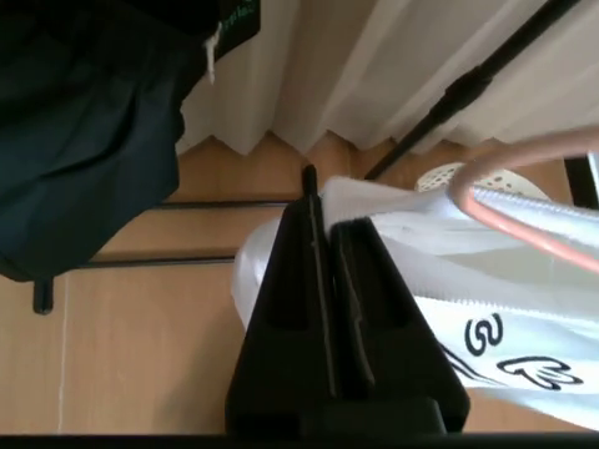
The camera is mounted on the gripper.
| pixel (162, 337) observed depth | 108.8 centimetres |
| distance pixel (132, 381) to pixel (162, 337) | 13.0 centimetres |
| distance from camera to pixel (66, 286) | 108.8 centimetres |
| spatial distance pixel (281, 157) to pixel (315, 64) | 47.1 centimetres |
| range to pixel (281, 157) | 128.7 centimetres |
